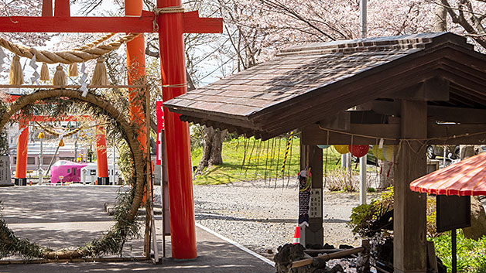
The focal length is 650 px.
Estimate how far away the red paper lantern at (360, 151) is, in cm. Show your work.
Edges: (348, 148), (369, 148)
Actual span: about 27.9 cm
Span in the image = 369 - 348 = 21 px
Distance from the camera = focal length * actual span / span in the image = 650 * 27.9 / 21 = 863.6 cm
